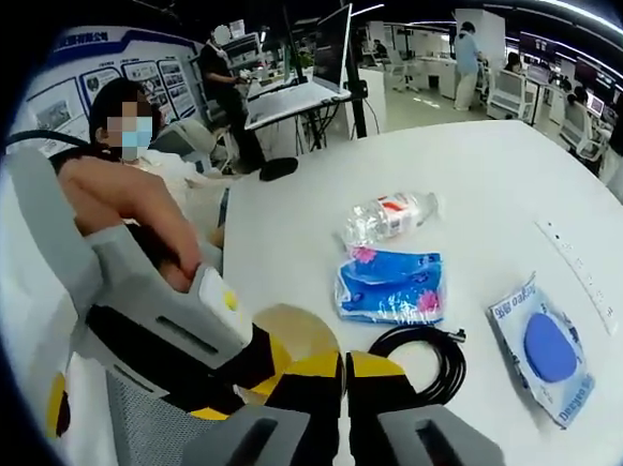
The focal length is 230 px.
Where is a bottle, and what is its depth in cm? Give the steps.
Location: (376, 220)
Edges: (382, 197), (395, 235)
Span in the image = √((395 − 382)² + (235 − 197)²) = 40 px
True span ≈ 5.8 cm
Depth = focal length × true span / span in the image = 230 × 5.8 / 40 = 33.4 cm
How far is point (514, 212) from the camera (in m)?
0.339
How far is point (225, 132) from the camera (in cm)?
146.0
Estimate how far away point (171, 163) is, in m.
0.606
